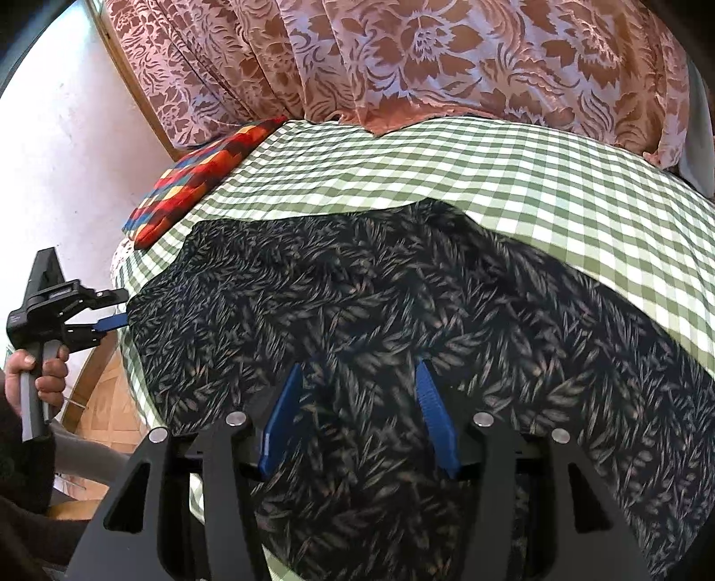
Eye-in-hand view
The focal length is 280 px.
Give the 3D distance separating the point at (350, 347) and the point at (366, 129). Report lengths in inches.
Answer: Around 14.5 inches.
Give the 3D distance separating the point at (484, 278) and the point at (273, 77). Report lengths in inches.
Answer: Around 24.7 inches.
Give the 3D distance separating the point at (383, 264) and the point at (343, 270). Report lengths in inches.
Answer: Around 1.1 inches.
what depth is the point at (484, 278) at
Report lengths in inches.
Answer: Around 5.8 inches.
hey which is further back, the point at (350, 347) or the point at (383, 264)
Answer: The point at (383, 264).
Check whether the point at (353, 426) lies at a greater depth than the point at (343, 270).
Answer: No.
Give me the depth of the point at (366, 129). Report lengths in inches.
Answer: Around 14.7 inches.
